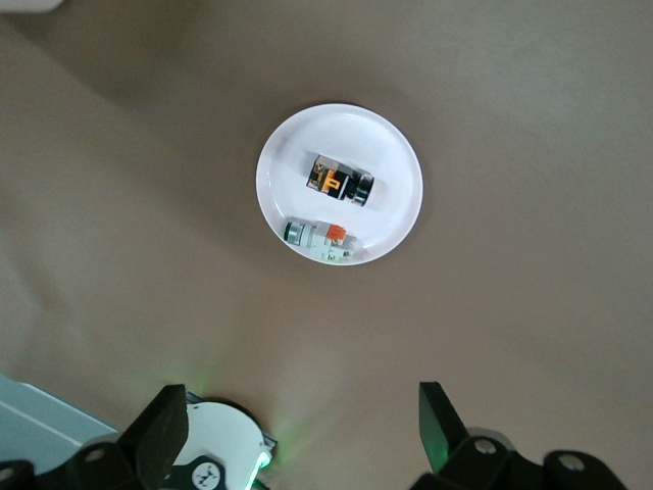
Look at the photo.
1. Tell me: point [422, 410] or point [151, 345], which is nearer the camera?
point [422, 410]
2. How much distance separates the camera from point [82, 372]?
about 0.680 meters
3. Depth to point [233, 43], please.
about 0.402 meters
